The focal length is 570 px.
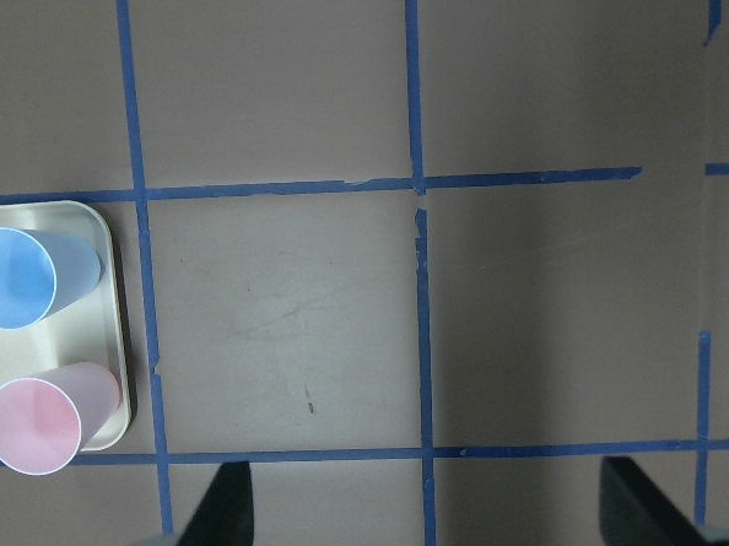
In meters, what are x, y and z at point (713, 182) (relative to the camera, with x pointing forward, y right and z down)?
(0.463, 0.290, -0.075)

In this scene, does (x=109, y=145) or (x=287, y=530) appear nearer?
(x=109, y=145)

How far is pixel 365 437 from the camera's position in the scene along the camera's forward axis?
50.9 centimetres

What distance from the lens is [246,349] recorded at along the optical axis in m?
0.505

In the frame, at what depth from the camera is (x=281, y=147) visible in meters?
0.480

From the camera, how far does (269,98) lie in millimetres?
476

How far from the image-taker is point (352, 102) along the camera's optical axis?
18.58 inches

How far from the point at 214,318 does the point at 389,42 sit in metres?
0.278

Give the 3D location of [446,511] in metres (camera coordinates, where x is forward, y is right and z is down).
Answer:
(0.514, 0.074, 0.215)

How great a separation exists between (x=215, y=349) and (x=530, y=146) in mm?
322

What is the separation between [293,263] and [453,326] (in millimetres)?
149

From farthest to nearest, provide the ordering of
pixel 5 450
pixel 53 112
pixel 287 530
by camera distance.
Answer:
1. pixel 287 530
2. pixel 53 112
3. pixel 5 450

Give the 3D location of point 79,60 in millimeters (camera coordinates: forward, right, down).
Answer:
(481, -239, -178)

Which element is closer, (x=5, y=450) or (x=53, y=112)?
(x=5, y=450)

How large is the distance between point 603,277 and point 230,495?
16.64 inches

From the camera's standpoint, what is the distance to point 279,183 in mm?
484

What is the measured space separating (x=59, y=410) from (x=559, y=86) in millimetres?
504

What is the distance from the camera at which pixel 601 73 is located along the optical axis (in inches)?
18.00

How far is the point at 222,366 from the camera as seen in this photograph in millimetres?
508

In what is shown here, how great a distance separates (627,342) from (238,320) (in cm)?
33.7

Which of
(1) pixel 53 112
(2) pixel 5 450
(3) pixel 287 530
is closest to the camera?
(2) pixel 5 450

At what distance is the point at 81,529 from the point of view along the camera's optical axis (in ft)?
1.762
